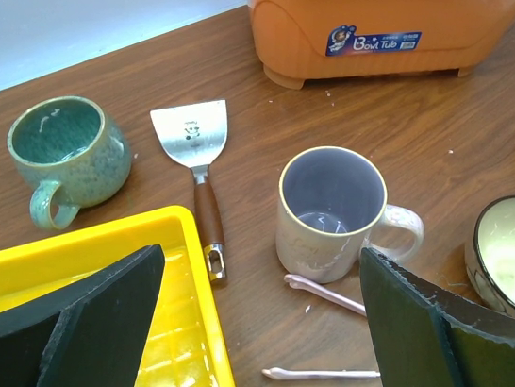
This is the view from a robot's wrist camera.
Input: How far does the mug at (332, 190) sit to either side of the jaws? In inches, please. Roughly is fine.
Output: Best guess: 2 inches right.
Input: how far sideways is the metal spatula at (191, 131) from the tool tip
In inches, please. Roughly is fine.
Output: 4 inches left to line up with the metal spatula.
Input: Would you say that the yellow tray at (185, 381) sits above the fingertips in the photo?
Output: No.
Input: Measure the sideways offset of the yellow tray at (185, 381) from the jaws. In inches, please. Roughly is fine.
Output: About 3 inches left, I think.
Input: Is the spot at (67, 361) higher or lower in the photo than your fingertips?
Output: The spot at (67, 361) is lower in the photo.
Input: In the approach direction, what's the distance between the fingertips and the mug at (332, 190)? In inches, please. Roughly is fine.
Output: About 6 inches.
